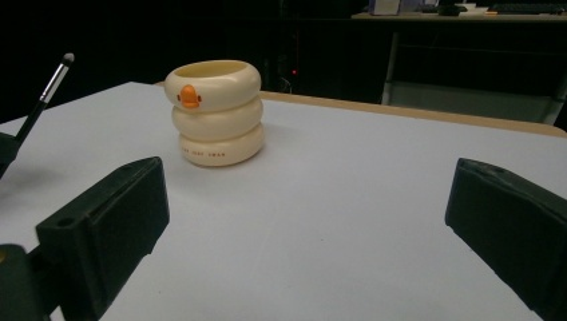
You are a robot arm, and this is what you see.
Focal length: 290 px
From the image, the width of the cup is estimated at 9.8 centimetres.
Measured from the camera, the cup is 28.9 centimetres away.
